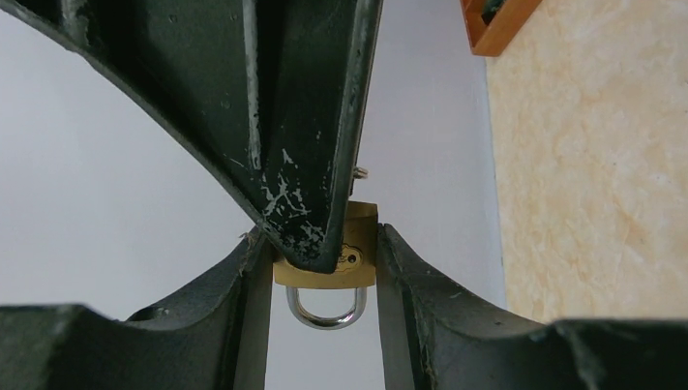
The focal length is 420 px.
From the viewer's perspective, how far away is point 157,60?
0.295 ft

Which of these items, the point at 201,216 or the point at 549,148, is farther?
the point at 201,216

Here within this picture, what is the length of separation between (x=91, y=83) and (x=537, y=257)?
2.389ft

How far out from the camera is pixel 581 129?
20.44 inches

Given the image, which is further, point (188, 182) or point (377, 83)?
point (377, 83)

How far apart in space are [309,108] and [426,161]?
659 millimetres

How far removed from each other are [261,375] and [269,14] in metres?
0.084

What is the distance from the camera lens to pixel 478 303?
83 millimetres

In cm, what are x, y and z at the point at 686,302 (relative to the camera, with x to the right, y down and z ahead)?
(31.0, 9.7, 39.2)

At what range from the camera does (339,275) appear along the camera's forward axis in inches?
5.56

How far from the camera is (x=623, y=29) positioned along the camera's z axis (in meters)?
0.454

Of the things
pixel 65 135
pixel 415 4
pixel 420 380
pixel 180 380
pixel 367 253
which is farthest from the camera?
pixel 415 4

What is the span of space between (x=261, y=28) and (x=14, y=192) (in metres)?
0.704

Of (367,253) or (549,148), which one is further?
(549,148)

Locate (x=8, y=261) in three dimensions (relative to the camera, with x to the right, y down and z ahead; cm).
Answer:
(-48.9, 9.7, 58.5)

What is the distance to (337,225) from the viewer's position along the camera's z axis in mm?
106

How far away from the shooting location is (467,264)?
0.719 m

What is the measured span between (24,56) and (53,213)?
0.848ft

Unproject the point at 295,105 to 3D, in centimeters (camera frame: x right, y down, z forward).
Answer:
(-1.1, -2.0, 9.2)

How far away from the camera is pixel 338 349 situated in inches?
26.22

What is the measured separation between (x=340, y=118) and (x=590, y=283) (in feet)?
1.707

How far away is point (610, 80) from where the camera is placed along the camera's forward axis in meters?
0.474

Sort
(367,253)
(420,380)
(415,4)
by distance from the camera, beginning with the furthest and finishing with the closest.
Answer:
1. (415,4)
2. (367,253)
3. (420,380)
